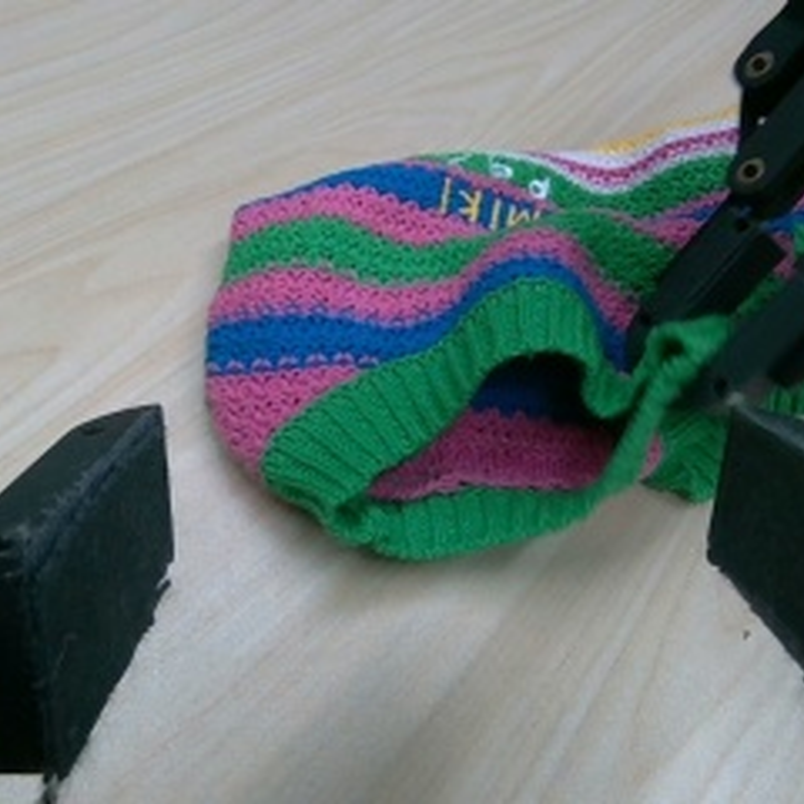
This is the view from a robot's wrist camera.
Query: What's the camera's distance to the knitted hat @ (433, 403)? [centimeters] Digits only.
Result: 15.8
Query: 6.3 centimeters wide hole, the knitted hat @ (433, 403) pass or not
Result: no
